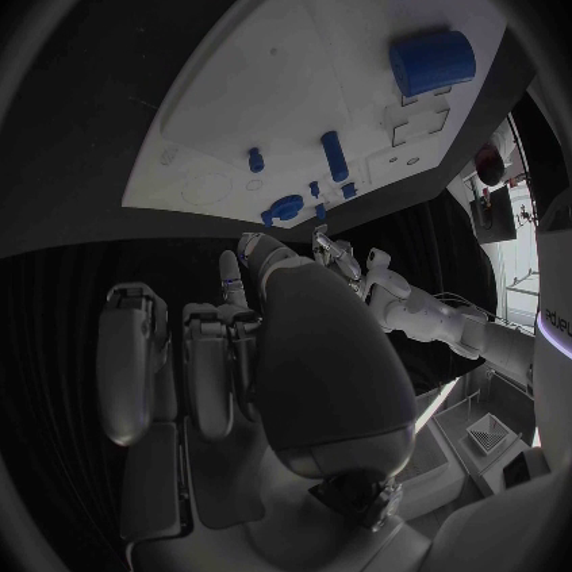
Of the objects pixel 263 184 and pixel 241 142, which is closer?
pixel 241 142

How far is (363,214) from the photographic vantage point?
589mm

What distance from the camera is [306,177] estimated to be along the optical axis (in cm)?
25.1

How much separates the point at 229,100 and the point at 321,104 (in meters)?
0.070

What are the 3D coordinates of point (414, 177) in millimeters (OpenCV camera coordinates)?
(302, -201, 337)

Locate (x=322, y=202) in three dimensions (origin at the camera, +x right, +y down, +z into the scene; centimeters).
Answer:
(7.9, -14.3, 36.8)

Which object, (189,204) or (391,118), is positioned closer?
(391,118)

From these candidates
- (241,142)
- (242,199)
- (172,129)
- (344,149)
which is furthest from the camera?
(242,199)

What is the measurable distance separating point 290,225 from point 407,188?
336mm

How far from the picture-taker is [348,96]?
12.2cm

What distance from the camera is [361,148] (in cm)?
20.2

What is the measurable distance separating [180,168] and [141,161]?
0.039m

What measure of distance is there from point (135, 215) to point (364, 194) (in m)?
0.446

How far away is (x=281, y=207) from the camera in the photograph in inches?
11.86

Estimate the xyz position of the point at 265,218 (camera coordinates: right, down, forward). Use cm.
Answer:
(-3.7, -9.9, 32.2)

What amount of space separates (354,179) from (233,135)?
22.9cm

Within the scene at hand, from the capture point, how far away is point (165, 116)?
87 millimetres

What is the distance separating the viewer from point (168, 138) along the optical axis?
9.4 cm

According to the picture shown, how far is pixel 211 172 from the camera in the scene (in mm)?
170

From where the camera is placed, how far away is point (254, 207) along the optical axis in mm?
294

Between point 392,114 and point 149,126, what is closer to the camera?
point 149,126

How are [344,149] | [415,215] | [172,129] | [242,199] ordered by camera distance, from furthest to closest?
[415,215] → [242,199] → [344,149] → [172,129]

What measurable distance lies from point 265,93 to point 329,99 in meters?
0.051
